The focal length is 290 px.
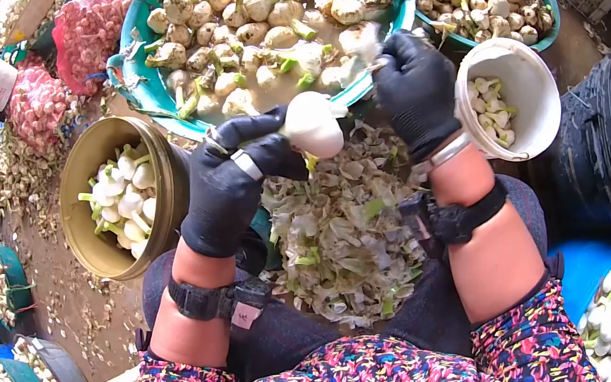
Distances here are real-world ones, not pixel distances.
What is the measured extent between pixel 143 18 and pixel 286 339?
65.0cm

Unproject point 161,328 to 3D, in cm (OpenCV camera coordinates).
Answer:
(-14.9, 14.9, 25.5)

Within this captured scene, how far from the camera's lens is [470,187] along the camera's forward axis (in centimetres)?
20.7

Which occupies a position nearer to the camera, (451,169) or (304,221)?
(451,169)

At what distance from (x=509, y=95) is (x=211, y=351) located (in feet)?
2.771

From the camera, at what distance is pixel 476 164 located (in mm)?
212

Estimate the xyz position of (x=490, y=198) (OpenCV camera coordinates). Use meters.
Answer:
(0.156, 0.010, 0.209)

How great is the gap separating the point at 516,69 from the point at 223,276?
74.8 centimetres

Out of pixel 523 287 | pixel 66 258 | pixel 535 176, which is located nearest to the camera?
pixel 523 287

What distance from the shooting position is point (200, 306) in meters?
0.249

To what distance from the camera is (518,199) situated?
257 millimetres

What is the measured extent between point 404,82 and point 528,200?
0.210 meters

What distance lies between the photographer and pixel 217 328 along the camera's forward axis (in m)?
0.272

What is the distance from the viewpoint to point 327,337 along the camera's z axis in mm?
416

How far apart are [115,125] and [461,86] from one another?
0.717 meters

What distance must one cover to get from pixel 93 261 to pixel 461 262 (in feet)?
2.032

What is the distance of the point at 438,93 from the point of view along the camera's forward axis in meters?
0.204

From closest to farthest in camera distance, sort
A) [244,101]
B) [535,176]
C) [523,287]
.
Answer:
[523,287] < [244,101] < [535,176]

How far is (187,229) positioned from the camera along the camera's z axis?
24.8cm

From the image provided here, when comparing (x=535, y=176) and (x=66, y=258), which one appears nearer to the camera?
(x=535, y=176)

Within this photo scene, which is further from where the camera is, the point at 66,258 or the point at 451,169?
the point at 66,258

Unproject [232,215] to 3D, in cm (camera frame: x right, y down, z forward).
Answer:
(-6.1, 2.1, 23.8)

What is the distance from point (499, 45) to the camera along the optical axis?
0.474m
